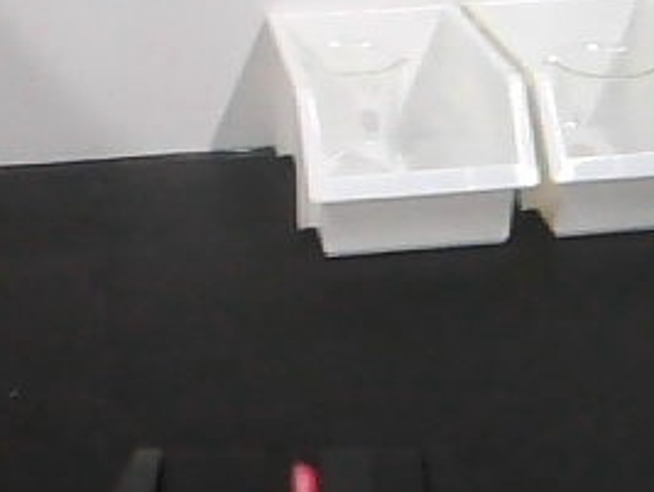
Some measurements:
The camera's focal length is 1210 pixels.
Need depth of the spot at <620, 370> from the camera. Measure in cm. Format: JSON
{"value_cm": 69.7}
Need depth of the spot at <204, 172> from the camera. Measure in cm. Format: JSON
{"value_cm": 94.9}
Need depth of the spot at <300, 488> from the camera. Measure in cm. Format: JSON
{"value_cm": 10.8}
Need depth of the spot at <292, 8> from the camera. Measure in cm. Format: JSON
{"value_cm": 95.5}
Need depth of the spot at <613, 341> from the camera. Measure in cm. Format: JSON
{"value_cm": 72.4}
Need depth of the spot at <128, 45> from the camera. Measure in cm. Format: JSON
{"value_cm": 94.6}
